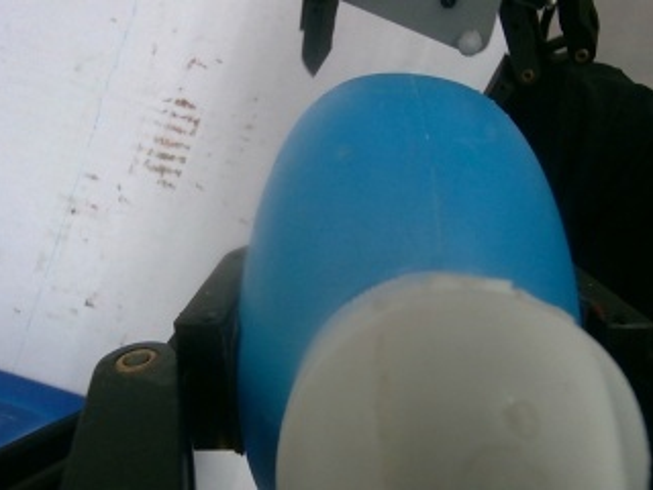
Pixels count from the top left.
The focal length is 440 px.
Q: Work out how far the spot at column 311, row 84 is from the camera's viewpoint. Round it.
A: 36 cm
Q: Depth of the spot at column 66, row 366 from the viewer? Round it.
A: 38 cm
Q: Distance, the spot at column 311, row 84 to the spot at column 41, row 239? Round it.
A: 25 cm
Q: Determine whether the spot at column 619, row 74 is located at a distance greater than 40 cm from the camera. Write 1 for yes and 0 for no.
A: 1
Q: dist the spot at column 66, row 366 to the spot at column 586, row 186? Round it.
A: 52 cm
